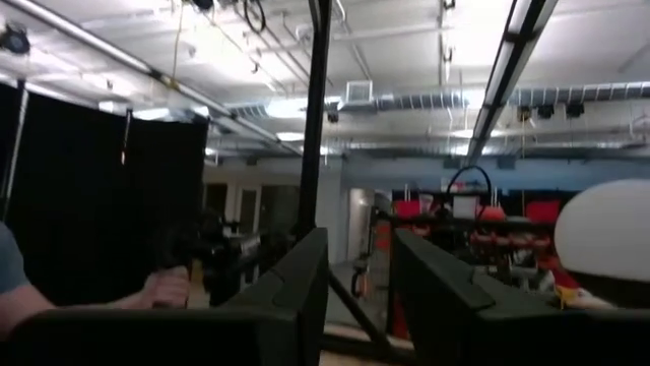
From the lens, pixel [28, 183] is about ninety-two centimetres away.
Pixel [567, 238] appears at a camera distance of fifty-four centimetres.
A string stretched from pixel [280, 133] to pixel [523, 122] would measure three hundred seven centimetres.
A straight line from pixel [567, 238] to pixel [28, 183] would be one hundred thirty-one centimetres long.
